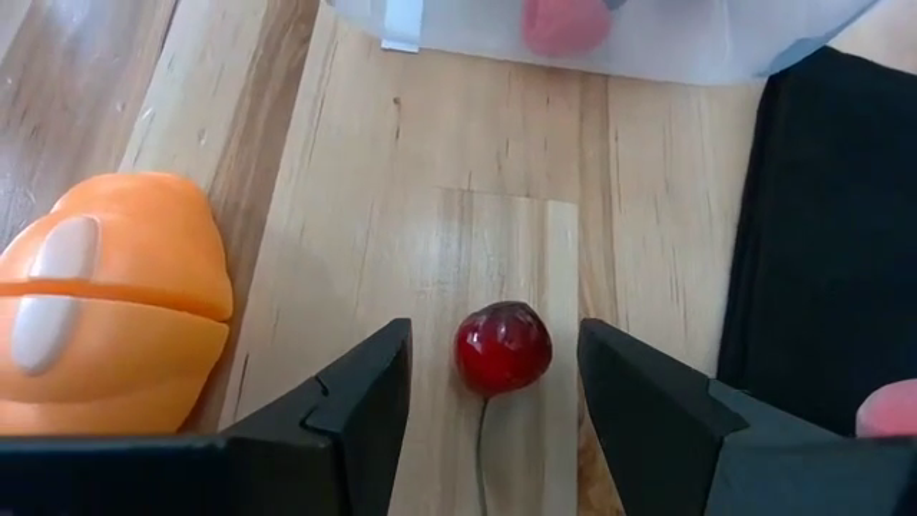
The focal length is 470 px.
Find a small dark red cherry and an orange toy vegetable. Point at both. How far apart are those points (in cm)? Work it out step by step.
Small dark red cherry: pixel (503, 346), depth ≈ 10.5 cm
Orange toy vegetable: pixel (106, 300), depth ≈ 8.8 cm
Difference across the image ≈ 7.8 cm
Depth difference = 10.5 - 8.8 = 1.7 cm
Total distance = sqrt(difference across the image^2 + depth difference^2) = sqrt(7.8^2 + 1.7^2) = 8.0 cm
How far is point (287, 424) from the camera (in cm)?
5.8
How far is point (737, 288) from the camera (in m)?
0.129
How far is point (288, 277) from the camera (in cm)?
12.3
